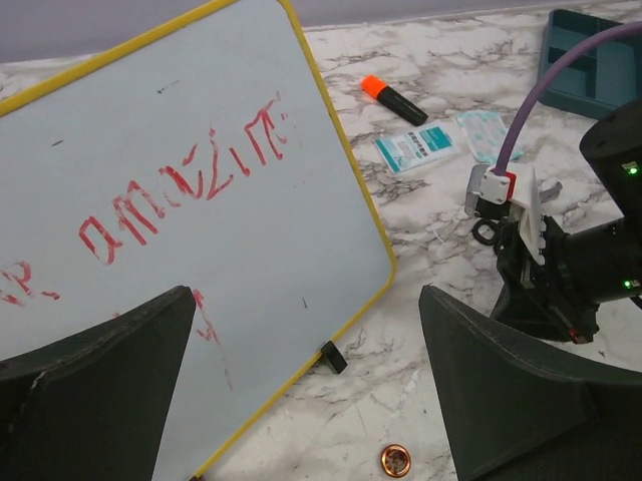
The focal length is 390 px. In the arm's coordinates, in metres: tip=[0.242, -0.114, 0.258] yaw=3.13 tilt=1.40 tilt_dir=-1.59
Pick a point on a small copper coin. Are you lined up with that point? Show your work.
Small copper coin: pixel (395, 456)
Spot straight below the gripper: (302, 399)
Offset right in the picture ≈ 0.083 m
Offset up in the picture ≈ -0.047 m
Picture right, in the arm's axes = (cos(yaw), sin(yaw)) = (cos(3.13), sin(3.13)) = (-1.000, 0.012)
Picture up, in the arm's axes = (-sin(yaw), cos(yaw)) = (-0.012, -1.000)
Move = offset right × picture right + offset up × picture up = 0.083 × (-1.000, 0.012) + (-0.047) × (-0.012, -1.000) = (-0.082, 0.048) m
Goal = tip + move = (0.242, -0.114) + (-0.082, 0.048) = (0.160, -0.066) m
Length of the move = √((-0.082)² + 0.048²) = 0.095 m
Lined up (within 0.02 m)? 0.095 ≥ 0.02, so no
